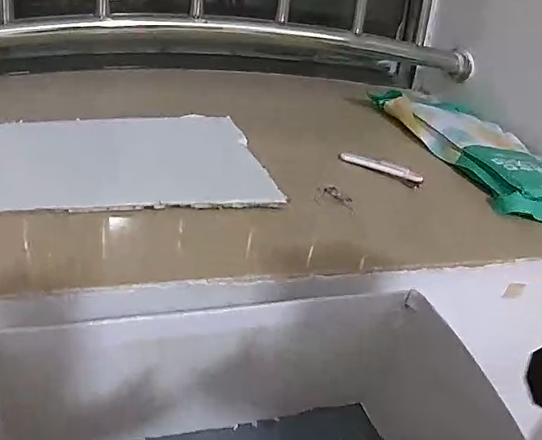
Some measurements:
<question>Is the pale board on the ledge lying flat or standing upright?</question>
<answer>Lying flat</answer>
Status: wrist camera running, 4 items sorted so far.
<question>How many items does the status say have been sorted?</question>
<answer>4 items</answer>
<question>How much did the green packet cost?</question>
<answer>Can't tell from the photo</answer>
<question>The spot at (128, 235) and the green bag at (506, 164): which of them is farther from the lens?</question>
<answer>green bag at (506, 164)</answer>
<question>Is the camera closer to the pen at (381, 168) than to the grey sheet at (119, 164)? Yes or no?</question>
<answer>No</answer>
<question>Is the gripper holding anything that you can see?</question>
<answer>Nothing that I can see</answer>
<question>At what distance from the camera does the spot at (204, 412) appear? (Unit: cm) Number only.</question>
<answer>31.9</answer>
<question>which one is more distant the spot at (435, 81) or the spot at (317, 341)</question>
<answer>spot at (435, 81)</answer>
